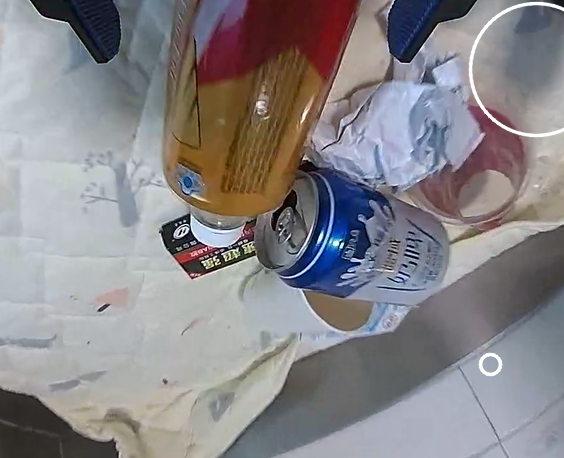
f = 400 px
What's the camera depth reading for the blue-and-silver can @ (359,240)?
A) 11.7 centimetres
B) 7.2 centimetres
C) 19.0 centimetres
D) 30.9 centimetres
C
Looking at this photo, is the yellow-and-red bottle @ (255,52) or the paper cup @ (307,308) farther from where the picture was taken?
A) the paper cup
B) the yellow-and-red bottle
A
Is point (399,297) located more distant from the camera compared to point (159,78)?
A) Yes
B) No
A
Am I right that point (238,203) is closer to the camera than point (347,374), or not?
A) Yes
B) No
A
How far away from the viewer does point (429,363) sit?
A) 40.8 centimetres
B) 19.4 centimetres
A
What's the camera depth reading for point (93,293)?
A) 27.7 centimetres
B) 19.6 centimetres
A
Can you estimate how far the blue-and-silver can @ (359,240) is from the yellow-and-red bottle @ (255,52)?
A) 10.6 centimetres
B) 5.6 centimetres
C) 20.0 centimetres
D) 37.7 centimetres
A
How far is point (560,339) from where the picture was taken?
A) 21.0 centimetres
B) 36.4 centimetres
B
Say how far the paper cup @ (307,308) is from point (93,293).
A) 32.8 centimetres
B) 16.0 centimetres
B
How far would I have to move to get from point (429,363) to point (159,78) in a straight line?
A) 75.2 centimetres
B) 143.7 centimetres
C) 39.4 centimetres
C
